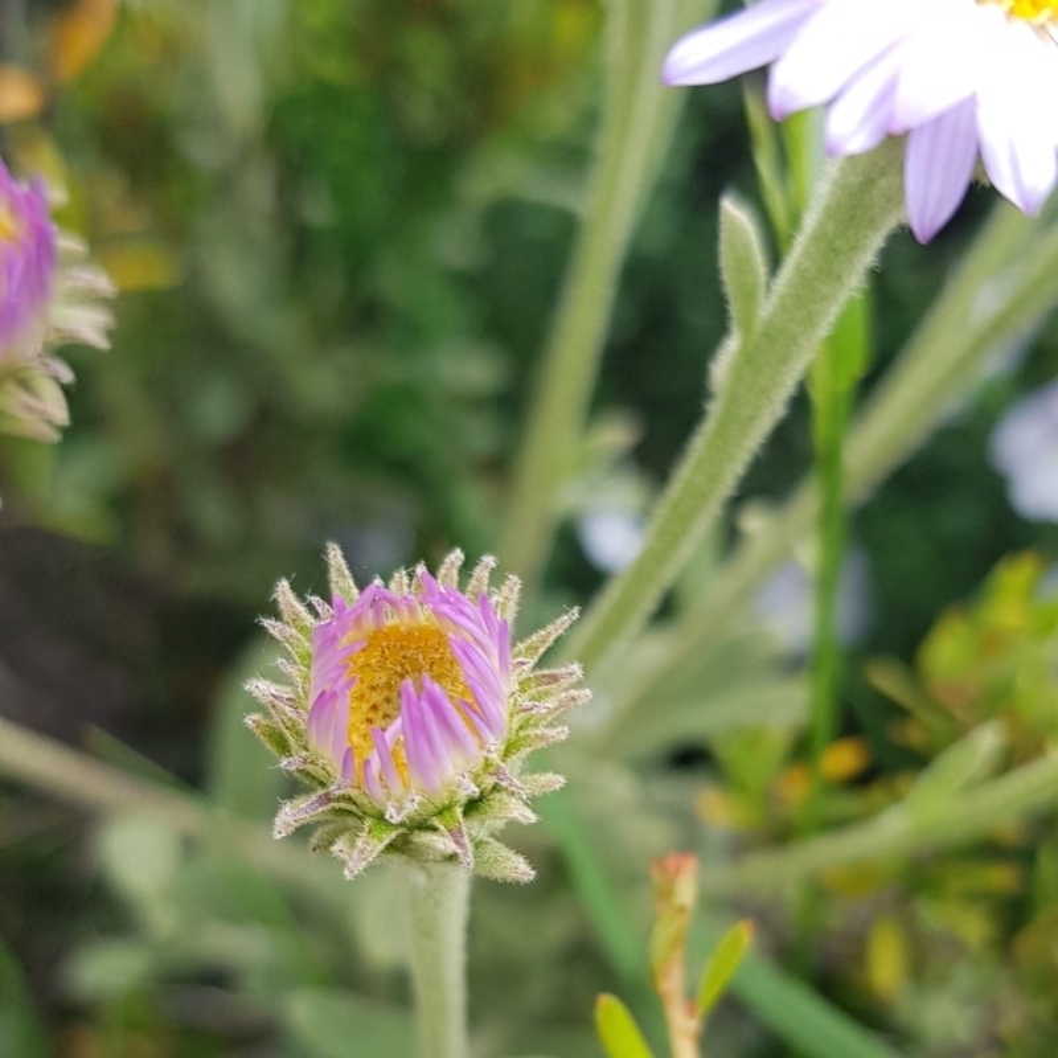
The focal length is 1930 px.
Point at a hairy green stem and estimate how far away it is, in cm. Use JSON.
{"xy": [754, 386], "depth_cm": 9.8}
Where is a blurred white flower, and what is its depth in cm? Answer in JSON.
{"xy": [799, 603], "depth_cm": 19.0}
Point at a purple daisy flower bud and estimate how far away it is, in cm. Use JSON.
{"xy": [414, 717], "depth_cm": 8.3}
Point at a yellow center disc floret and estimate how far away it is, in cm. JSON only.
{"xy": [392, 672], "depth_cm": 8.7}
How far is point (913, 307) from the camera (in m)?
0.189
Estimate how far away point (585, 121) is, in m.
0.185
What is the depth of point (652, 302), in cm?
20.0
